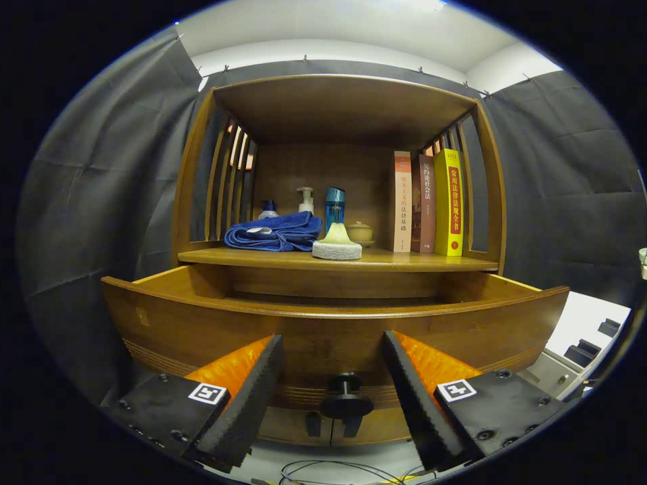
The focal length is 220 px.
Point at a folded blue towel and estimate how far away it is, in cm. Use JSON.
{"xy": [275, 232], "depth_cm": 41.1}
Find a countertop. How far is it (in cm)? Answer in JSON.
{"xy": [433, 262], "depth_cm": 33.2}
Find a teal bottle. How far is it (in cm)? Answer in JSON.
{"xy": [335, 205], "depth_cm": 61.2}
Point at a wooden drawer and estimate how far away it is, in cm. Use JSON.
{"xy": [331, 331], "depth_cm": 15.2}
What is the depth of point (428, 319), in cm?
15.2
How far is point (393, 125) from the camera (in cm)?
50.6
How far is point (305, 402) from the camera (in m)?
0.159
